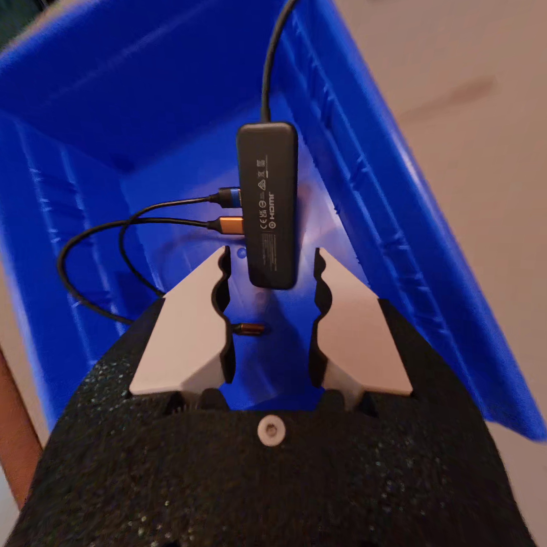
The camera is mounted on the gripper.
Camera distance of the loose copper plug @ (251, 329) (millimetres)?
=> Approximately 195 millimetres.
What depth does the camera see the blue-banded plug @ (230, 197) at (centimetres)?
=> That's 16.5 centimetres.
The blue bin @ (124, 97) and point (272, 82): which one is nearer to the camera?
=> Looks like the blue bin @ (124, 97).
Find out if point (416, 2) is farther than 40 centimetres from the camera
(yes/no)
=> No
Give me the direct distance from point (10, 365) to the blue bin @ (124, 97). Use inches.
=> It comes to 12.0 inches.
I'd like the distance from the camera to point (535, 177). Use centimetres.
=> I'd say 17.7 centimetres.
